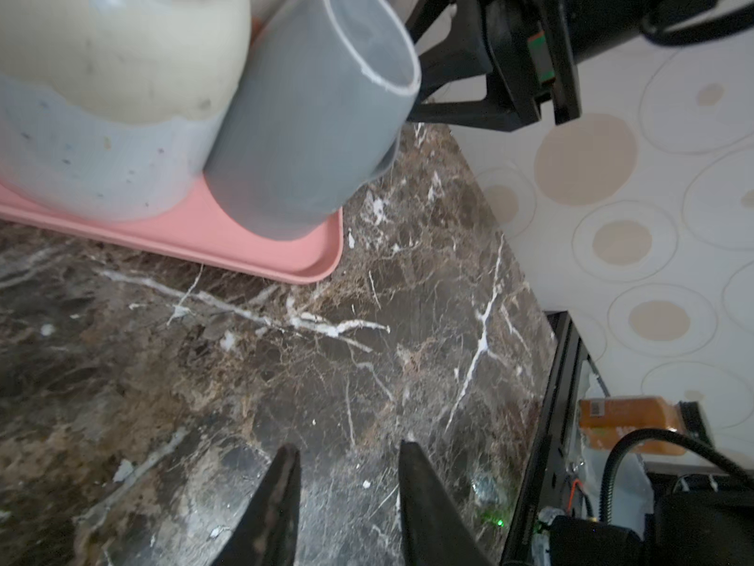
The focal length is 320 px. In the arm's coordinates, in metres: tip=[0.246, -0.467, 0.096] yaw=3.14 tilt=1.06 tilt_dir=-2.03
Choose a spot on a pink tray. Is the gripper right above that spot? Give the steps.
Pink tray: pixel (193, 232)
Where the gripper would land: (242, 457)
Offset right in the picture ≈ -0.042 m
Offset up in the picture ≈ 0.098 m
Picture right, in the arm's axes = (cos(yaw), sin(yaw)) = (cos(3.14), sin(3.14)) = (-1.000, 0.002)
Picture up, in the arm's axes = (-sin(yaw), cos(yaw)) = (-0.002, -1.000)
Move = offset right × picture right + offset up × picture up = -0.042 × (-1.000, 0.002) + 0.098 × (-0.002, -1.000) = (0.042, -0.098) m
New position = tip + move = (0.246, -0.467) + (0.042, -0.098) = (0.288, -0.565) m
Length of the move = √(0.042² + (-0.098)²) = 0.107 m
Lined up (within 0.02 m)? 0.107 ≥ 0.02, so no
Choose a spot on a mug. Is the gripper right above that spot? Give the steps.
Mug: pixel (322, 103)
Where the gripper would land: (242, 457)
Offset right in the picture ≈ -0.024 m (measured parallel to the ground, though from here the point appears right of the landing spot)
Offset up in the picture ≈ 0.111 m
Picture right, in the arm's axes = (cos(yaw), sin(yaw)) = (cos(3.14), sin(3.14)) = (-1.000, 0.002)
Picture up, in the arm's axes = (-sin(yaw), cos(yaw)) = (-0.002, -1.000)
Move = offset right × picture right + offset up × picture up = -0.024 × (-1.000, 0.002) + 0.111 × (-0.002, -1.000) = (0.024, -0.111) m
New position = tip + move = (0.246, -0.467) + (0.024, -0.111) = (0.270, -0.578) m
Length of the move = √(0.024² + (-0.111)²) = 0.114 m
Lined up (within 0.02 m)? 0.114 ≥ 0.02, so no
